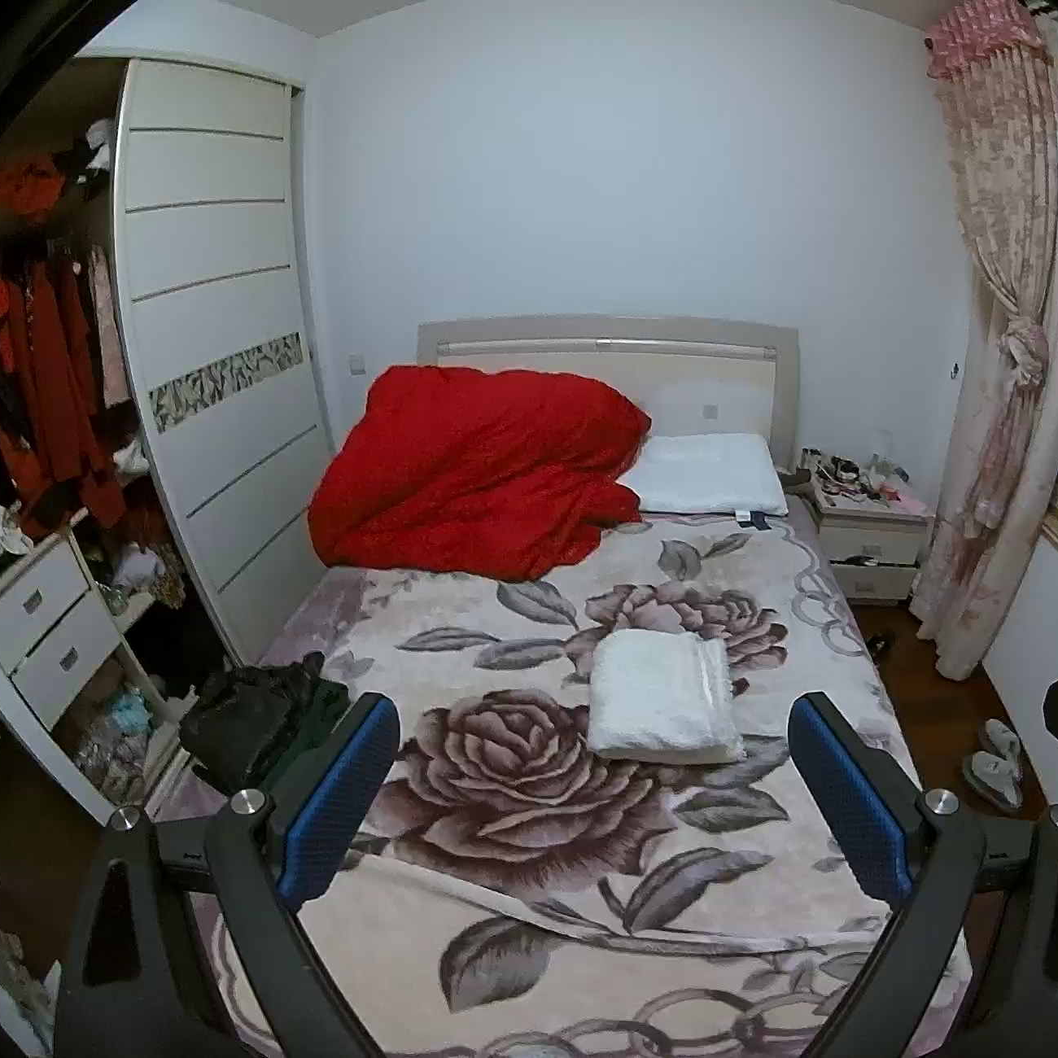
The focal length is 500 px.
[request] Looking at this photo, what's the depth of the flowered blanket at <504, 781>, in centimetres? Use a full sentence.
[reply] Relative to the camera, the flowered blanket at <504, 781> sits at a depth of 76 centimetres.
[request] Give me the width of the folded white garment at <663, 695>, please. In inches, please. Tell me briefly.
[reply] The folded white garment at <663, 695> is roughly 10 inches across.
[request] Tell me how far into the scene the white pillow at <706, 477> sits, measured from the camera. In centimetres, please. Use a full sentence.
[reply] The distance between the lens and the white pillow at <706, 477> is 160 centimetres.
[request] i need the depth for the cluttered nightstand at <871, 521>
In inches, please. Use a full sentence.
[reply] The distance from the camera to the cluttered nightstand at <871, 521> is 64 inches.
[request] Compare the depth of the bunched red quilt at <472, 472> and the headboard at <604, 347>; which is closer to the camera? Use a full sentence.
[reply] Of the two, the bunched red quilt at <472, 472> and the headboard at <604, 347>, the one nearest the camera is the bunched red quilt.
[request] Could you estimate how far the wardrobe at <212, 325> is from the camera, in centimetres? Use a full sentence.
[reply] Seen from the camera, the wardrobe at <212, 325> lies at a depth of 116 centimetres.
